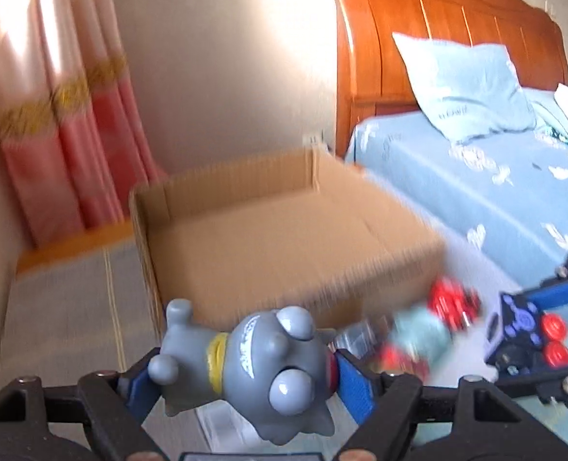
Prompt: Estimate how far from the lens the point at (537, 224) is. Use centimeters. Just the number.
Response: 66.4

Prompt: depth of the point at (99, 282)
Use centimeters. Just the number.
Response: 36.8

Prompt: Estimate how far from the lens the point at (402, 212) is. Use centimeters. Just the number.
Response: 34.9

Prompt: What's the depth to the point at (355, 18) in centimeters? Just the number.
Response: 99.4

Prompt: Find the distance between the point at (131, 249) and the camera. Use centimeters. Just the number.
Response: 41.8

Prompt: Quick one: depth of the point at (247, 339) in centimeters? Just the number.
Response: 12.4

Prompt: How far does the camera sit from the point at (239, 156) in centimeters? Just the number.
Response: 124.8

